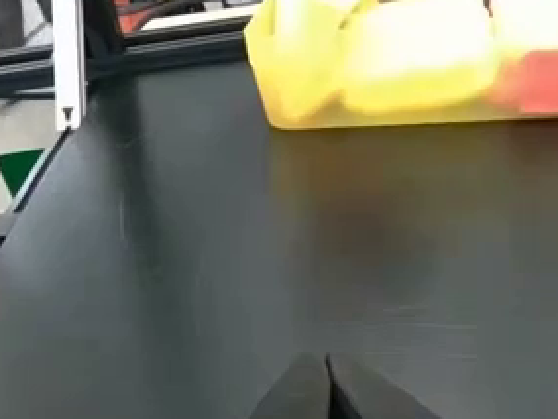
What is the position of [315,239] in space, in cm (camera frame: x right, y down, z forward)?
(1.8, 1.6, 32.9)

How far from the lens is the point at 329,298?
11.34 inches

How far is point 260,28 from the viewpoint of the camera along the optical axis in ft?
1.42

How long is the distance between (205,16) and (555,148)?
40.6cm

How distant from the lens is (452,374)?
0.24m

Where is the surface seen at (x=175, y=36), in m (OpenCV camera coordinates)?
(-0.100, -0.165, 0.629)

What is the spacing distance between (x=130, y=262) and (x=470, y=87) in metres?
0.22

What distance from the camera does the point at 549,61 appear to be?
0.38 m

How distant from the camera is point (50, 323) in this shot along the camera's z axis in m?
0.30

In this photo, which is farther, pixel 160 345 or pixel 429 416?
pixel 160 345

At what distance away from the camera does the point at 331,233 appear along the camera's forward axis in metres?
0.33

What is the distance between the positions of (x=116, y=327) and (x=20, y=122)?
2.77m

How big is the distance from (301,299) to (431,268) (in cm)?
6.2

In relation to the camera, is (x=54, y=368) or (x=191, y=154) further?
(x=191, y=154)

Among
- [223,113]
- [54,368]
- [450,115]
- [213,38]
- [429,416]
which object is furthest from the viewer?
[213,38]

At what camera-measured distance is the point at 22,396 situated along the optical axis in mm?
258

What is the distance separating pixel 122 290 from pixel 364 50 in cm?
21.2

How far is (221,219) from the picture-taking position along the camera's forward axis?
358 millimetres

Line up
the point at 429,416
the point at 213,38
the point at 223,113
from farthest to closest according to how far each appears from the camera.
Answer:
the point at 213,38 → the point at 223,113 → the point at 429,416

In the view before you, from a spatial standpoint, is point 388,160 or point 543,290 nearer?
point 543,290

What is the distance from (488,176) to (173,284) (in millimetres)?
183

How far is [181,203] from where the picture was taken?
14.91 inches

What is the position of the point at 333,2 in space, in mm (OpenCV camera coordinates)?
(33, -126, 406)
